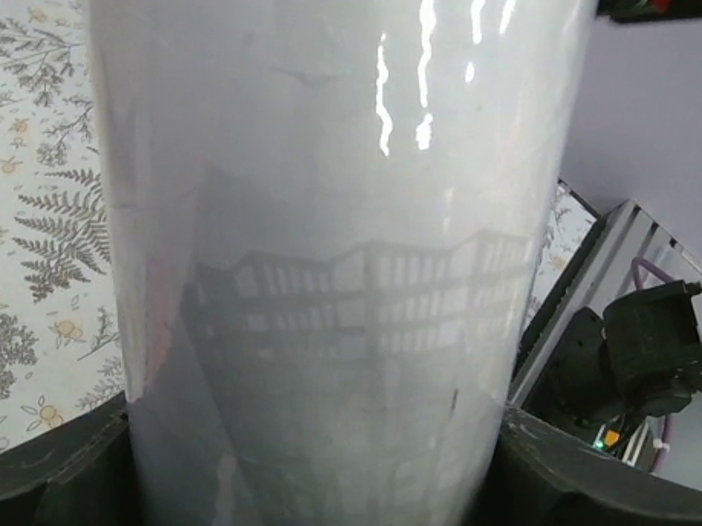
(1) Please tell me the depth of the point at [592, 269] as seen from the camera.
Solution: 66.2 centimeters
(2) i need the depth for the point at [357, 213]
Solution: 6.2 centimeters
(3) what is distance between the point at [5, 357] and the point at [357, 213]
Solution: 39.2 centimeters
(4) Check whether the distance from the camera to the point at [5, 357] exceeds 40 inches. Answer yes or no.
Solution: No
